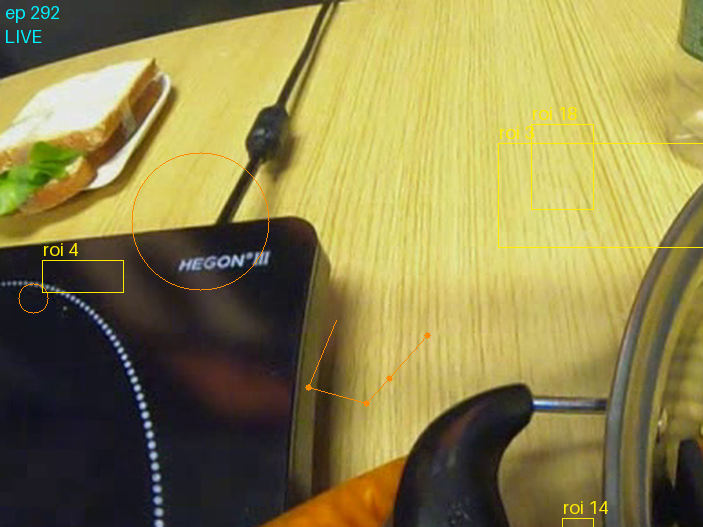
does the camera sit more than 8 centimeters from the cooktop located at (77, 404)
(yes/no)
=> yes
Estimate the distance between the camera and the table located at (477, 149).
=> 29.3 centimeters
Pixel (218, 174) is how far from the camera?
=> 32.8 centimeters
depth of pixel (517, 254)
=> 23.8 centimeters
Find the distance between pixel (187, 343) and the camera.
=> 18.1 centimeters
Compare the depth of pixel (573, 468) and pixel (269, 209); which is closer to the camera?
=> pixel (573, 468)
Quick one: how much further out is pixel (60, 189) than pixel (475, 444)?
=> 20.0 centimeters
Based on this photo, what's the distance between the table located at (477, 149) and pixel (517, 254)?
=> 8.4 centimeters
